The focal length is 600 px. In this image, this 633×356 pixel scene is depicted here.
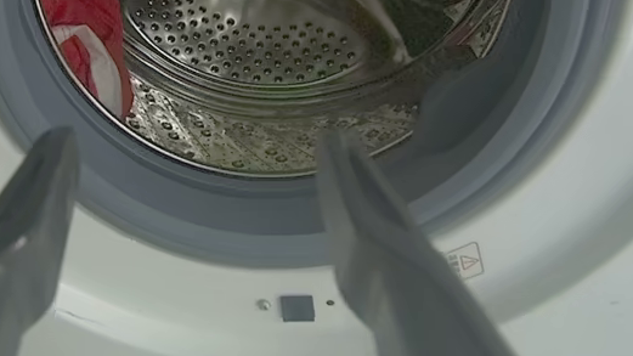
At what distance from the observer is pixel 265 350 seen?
431mm

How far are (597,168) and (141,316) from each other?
0.30 meters

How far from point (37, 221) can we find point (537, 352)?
0.38m

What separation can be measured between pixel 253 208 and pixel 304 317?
80mm

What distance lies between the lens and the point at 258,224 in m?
0.41

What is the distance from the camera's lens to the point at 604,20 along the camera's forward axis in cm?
30.9

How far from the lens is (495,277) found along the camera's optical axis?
0.40m

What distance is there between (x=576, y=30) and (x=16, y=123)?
0.31m

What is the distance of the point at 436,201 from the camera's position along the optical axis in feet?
1.23

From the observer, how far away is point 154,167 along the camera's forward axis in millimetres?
421

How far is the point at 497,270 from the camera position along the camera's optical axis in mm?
392

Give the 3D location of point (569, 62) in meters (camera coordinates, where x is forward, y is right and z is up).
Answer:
(0.322, 0.126, 0.059)

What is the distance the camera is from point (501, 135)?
0.35m

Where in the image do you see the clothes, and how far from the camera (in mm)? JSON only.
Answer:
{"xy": [75, 28], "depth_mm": 505}

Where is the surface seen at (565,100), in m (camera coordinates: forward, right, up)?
(0.334, 0.127, 0.042)
